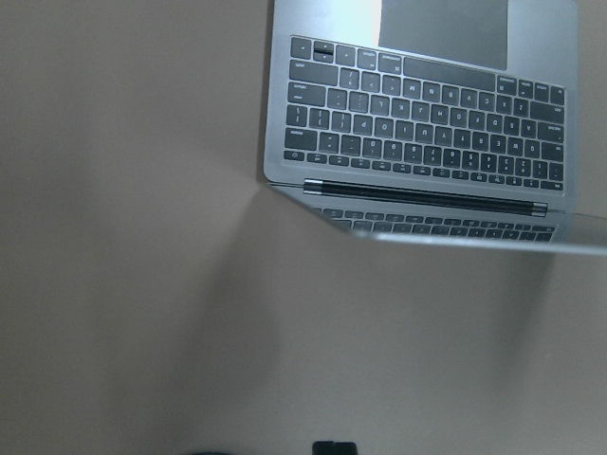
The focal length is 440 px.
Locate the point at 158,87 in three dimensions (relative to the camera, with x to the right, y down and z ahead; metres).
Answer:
(-0.111, -0.109, 0.338)

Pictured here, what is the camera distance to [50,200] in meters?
0.315

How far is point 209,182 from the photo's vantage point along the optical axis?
0.344 m

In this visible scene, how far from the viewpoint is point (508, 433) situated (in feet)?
1.332

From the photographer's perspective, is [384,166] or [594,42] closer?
[384,166]

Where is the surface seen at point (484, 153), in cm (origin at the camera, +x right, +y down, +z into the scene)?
(16.3, -7.0, 40.0)

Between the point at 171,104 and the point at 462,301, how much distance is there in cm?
30.0

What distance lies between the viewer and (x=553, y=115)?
42.3 centimetres

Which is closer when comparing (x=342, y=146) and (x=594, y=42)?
(x=342, y=146)

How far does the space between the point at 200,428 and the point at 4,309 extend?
0.164 m

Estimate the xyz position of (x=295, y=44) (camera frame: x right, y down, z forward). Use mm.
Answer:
(-7, -151, 358)

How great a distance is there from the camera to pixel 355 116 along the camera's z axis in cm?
36.8

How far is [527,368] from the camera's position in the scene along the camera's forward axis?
414mm

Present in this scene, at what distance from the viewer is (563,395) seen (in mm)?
424

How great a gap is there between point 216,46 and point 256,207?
13.1cm

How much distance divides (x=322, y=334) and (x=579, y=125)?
13.13 inches

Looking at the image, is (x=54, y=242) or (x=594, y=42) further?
(x=594, y=42)

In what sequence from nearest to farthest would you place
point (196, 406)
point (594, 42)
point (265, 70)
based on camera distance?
1. point (196, 406)
2. point (265, 70)
3. point (594, 42)

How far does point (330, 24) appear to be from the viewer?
36.7 centimetres

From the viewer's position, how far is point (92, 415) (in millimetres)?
316

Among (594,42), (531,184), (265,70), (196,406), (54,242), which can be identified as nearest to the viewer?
(54,242)

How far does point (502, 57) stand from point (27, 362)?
0.466 m

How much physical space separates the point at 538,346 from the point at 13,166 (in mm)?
467
